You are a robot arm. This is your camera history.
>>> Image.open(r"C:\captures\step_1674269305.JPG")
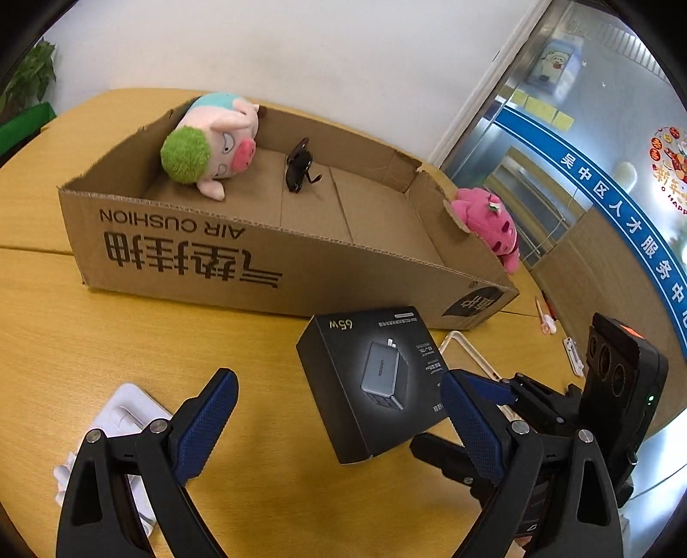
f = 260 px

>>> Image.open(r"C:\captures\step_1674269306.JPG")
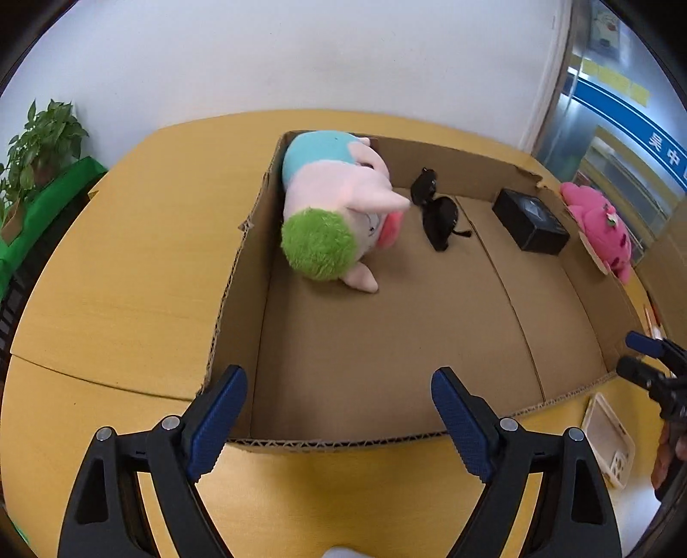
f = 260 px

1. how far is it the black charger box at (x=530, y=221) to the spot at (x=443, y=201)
5.6in
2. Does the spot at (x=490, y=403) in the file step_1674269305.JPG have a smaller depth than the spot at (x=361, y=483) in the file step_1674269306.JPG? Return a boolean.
True
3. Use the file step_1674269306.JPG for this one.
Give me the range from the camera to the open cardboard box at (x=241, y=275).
6.2in
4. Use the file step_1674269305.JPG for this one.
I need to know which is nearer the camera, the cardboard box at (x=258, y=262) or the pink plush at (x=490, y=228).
The cardboard box
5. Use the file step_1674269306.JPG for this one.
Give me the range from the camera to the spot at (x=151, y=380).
7.0in
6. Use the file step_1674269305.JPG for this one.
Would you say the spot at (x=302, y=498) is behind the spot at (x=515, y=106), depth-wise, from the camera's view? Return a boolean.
False
